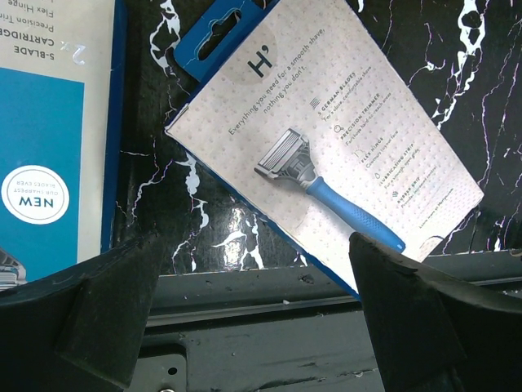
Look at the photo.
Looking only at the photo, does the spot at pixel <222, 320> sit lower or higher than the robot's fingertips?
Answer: Lower.
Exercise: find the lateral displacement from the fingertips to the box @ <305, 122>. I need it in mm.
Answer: Right 25 millimetres.
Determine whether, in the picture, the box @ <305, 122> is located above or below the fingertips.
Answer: Above.
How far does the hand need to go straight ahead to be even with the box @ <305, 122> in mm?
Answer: 59 millimetres.
